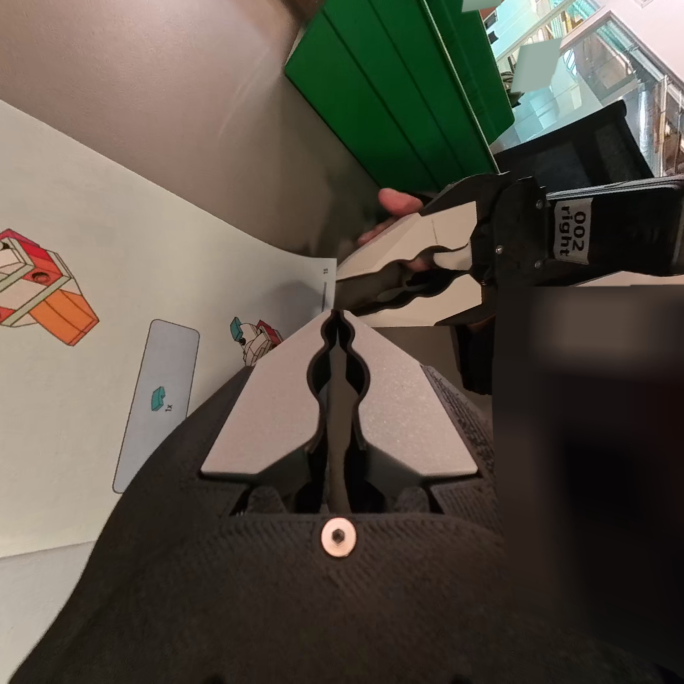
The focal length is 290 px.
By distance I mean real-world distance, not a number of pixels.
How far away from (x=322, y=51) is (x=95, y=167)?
0.189 m

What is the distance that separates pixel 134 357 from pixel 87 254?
3.7cm

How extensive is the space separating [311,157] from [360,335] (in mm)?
179

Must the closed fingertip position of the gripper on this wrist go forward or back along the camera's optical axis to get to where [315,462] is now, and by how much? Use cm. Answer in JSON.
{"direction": "back", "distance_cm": 8.2}

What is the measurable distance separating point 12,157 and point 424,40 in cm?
22.8

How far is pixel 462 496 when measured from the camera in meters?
0.060

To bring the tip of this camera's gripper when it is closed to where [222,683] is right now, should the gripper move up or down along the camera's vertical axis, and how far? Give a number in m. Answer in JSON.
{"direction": "down", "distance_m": 0.059}

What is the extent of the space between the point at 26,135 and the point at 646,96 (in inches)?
250.16

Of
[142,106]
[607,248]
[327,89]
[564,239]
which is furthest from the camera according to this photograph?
[327,89]

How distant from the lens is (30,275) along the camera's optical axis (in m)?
0.084

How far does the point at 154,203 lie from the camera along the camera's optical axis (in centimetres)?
11.6

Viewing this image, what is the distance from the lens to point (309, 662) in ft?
0.124

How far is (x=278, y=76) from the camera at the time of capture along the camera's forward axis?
0.219m

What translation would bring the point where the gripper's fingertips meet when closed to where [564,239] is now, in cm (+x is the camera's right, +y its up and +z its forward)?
(14.7, 5.3, 3.8)

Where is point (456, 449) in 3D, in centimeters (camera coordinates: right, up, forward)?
(2.8, -2.6, 7.0)

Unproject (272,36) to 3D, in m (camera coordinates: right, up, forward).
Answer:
(-0.055, 0.241, 0.227)

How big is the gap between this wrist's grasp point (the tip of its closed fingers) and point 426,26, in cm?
19.0

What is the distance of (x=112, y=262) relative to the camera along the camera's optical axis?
0.100m

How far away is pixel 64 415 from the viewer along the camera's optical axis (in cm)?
8.1

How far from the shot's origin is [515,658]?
3.8cm

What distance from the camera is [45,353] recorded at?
0.082 meters

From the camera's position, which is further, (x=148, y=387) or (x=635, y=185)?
(x=635, y=185)

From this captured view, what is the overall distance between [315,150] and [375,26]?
0.260ft

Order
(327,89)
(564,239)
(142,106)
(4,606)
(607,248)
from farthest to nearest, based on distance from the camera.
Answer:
(327,89) → (564,239) → (607,248) → (142,106) → (4,606)

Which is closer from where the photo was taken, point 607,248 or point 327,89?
point 607,248

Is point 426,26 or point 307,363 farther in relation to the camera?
point 426,26

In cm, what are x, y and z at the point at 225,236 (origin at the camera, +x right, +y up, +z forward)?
(-5.5, 5.0, 13.6)
